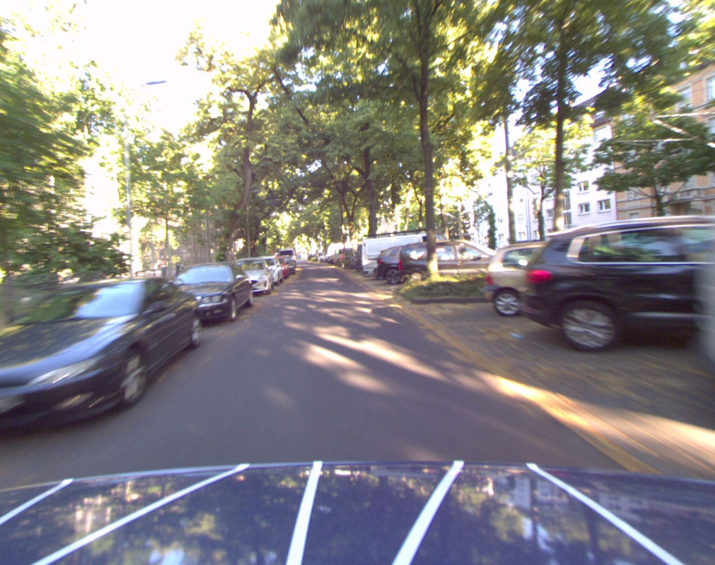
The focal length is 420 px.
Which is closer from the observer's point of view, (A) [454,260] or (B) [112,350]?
(B) [112,350]

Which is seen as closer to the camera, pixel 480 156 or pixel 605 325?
pixel 605 325

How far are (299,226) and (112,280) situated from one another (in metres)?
62.0

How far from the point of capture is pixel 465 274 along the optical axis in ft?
45.9

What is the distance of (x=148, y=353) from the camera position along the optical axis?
4.79 metres

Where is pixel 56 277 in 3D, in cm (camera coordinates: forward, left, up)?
(1392, 1081, 18)

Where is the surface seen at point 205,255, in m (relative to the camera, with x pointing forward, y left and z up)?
(32.07, 12.30, 2.21)

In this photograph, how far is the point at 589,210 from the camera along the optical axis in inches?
2106

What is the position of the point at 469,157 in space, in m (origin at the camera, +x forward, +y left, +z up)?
(26.85, -6.92, 7.99)

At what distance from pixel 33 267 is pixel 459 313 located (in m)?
13.7

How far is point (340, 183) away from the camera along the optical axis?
37.3 metres

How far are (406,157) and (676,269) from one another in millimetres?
16912

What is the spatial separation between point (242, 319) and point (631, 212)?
48.6m

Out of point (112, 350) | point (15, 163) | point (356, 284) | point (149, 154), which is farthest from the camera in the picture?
point (356, 284)

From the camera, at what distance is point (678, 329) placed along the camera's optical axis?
5335mm

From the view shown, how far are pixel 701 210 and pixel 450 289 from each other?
39.2 metres

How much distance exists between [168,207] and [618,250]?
1387 centimetres

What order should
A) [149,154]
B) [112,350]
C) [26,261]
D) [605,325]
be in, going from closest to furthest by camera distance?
1. [112,350]
2. [605,325]
3. [26,261]
4. [149,154]

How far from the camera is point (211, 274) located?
1032cm

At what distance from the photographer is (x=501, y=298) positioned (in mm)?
8531

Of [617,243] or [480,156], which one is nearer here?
[617,243]

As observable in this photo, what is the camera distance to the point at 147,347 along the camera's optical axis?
471 cm

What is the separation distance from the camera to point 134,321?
189 inches
